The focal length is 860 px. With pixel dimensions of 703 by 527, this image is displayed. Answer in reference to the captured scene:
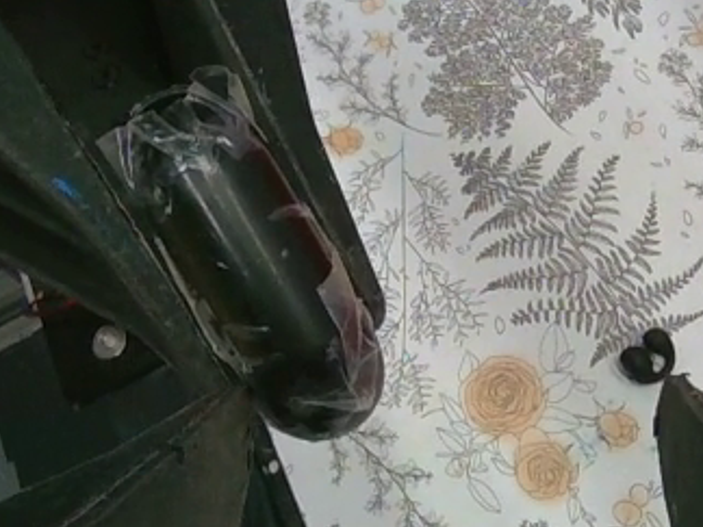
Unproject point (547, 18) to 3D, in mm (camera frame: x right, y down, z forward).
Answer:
(112, -140, 481)

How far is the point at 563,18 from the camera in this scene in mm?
478

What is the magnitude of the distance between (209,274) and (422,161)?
1.107ft

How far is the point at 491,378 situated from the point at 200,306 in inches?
11.20

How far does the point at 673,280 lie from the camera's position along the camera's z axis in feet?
1.321

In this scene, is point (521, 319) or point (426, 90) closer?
point (521, 319)

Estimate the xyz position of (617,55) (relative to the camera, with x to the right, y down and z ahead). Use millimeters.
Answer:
(146, -115, 459)

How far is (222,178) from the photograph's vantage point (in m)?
0.140

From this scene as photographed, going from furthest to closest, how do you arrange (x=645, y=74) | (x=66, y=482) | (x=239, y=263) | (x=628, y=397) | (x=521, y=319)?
(x=645, y=74)
(x=521, y=319)
(x=628, y=397)
(x=239, y=263)
(x=66, y=482)

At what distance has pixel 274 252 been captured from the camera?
0.140 metres

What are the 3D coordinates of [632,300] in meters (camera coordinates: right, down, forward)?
(0.138, 0.018, 0.405)

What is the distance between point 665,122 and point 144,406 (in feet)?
1.029

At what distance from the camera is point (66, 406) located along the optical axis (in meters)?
0.479

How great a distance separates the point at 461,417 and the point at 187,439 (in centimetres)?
30.6

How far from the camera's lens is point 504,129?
0.462 m

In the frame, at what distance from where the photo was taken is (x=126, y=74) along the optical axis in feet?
0.600

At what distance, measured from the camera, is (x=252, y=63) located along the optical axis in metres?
0.157

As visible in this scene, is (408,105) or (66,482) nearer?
(66,482)

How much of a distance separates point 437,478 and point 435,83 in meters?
0.221

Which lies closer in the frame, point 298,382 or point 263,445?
point 298,382

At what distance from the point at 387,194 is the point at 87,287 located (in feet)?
1.018

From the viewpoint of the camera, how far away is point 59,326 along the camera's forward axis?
1.608 feet

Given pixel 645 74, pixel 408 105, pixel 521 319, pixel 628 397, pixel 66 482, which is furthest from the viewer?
pixel 408 105
